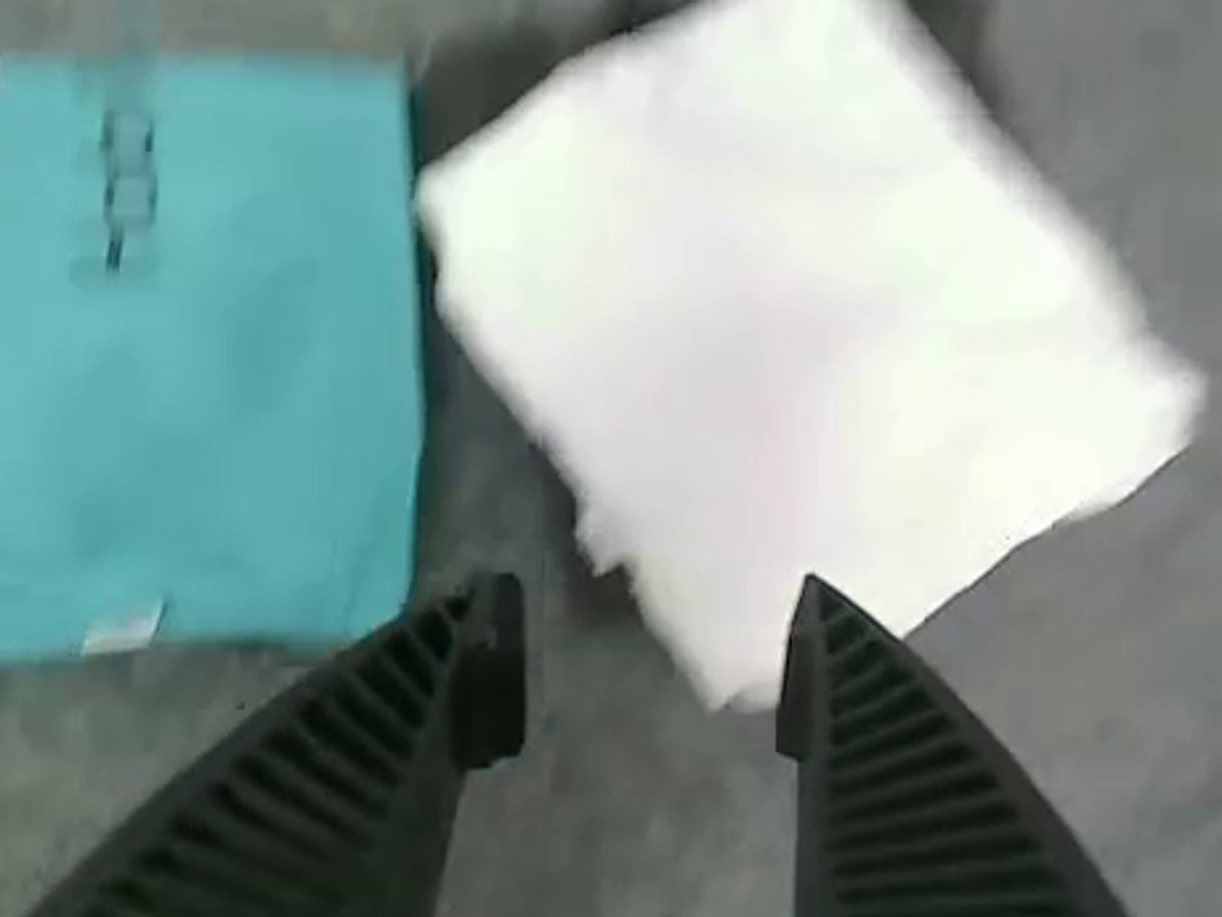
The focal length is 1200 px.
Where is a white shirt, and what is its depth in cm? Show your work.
Pixel: (798, 386)
Edges: (628, 36), (968, 585)
Size in the image = sqrt((968 - 628)^2 + (585 - 36)^2) = 646 px
Physical size ≈ 15.4 cm
Distance = focal length * physical size / size in the image = 1200 * 15.4 / 646 = 28.6 cm
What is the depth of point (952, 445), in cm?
28.6
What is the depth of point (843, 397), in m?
0.282
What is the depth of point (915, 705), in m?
0.108
